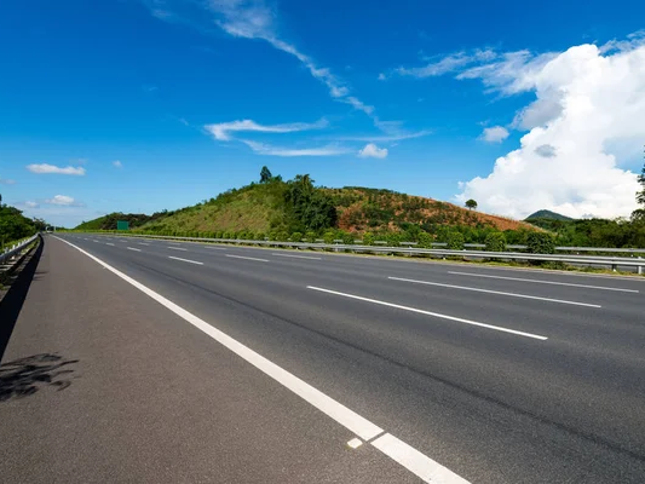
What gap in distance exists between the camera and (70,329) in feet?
18.7

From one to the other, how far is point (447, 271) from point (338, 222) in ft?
136

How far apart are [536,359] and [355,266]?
11.2m

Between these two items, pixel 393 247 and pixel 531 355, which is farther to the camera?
pixel 393 247

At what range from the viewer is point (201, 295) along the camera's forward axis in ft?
27.8

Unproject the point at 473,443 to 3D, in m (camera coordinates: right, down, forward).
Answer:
(1.10, 1.47, 2.57)

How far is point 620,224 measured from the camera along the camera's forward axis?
32.1 m

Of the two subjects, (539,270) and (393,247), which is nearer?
(539,270)

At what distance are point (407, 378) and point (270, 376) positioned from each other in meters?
1.45

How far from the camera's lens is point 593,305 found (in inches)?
291

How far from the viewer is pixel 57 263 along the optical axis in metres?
16.9

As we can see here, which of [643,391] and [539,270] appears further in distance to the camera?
[539,270]

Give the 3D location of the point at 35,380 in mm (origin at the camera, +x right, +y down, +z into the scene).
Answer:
(-3050, 1475, 3796)

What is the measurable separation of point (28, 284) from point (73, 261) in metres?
7.79

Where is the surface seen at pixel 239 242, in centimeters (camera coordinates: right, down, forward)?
(-859, 7, 3654)

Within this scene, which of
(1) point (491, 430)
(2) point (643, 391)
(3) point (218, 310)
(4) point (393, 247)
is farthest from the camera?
(4) point (393, 247)

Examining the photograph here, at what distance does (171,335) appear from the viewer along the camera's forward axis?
17.6 ft

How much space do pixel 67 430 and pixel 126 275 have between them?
1057cm

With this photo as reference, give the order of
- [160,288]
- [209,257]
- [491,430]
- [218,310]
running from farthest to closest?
[209,257], [160,288], [218,310], [491,430]

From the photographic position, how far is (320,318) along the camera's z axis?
20.5ft

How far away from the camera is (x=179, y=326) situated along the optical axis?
232 inches

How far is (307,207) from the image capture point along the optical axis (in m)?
51.8

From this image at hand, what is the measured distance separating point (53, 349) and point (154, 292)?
4.31 metres
